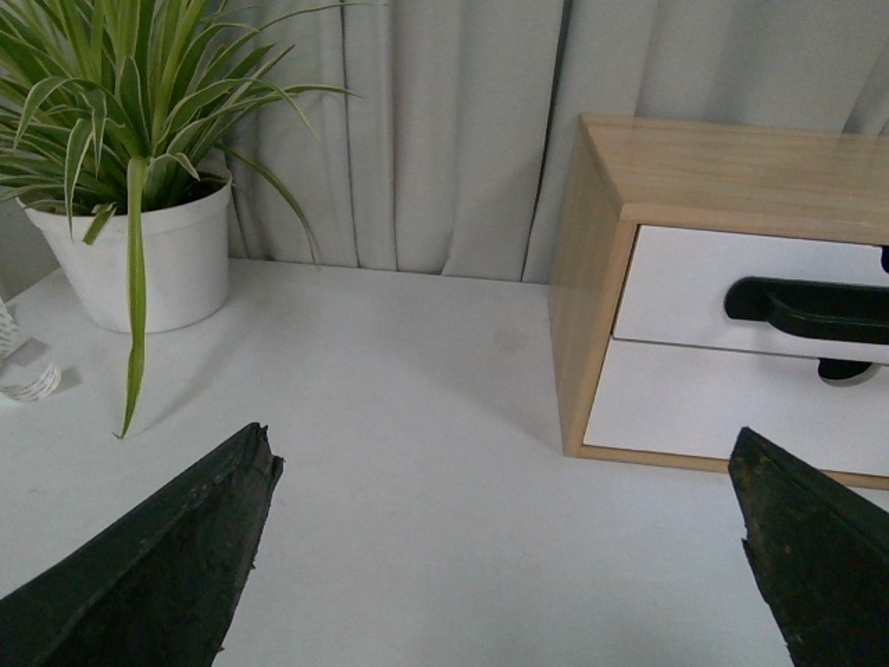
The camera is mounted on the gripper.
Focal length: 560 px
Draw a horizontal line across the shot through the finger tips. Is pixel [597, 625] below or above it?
below

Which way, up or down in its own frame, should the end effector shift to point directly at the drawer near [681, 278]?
down

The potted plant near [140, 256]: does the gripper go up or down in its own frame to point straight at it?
down

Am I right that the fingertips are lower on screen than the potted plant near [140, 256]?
yes

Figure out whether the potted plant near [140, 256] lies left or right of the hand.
left

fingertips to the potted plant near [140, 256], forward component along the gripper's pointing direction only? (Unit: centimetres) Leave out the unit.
30.4

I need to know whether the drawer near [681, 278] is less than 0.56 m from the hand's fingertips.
yes

